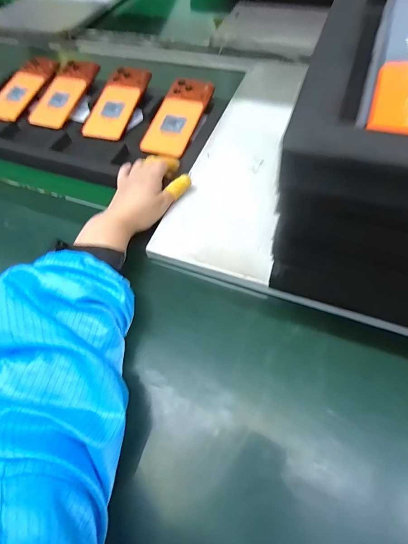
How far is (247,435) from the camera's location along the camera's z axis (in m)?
0.286

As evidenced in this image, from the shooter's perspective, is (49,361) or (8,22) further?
(8,22)

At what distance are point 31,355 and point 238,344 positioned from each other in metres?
0.194

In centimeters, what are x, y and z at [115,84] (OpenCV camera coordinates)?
(-15.9, -33.8, 53.0)

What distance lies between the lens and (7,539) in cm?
17.5

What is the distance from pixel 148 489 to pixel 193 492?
0.038 metres

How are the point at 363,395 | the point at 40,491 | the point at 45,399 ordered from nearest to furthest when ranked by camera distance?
the point at 40,491 → the point at 45,399 → the point at 363,395

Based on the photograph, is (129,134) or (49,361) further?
(129,134)

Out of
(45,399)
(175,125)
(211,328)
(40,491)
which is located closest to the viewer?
(40,491)

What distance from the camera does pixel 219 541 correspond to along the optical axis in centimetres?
25.4

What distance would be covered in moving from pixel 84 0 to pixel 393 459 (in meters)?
1.373

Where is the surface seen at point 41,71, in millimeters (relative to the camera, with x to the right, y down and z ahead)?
(-318, -394, 577)

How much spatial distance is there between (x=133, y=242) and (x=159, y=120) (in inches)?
9.68

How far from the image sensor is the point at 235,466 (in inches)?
10.91

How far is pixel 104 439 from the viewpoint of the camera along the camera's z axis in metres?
0.241

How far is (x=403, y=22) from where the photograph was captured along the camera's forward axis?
17.3 cm

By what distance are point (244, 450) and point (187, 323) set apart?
0.132 metres

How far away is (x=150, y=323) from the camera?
1.128 ft

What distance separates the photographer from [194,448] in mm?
286

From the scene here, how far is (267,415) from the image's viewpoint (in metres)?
0.291

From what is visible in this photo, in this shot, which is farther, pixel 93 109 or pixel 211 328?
pixel 93 109

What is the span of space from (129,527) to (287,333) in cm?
21.4

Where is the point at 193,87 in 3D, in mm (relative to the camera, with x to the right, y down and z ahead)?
(-19, -318, 504)
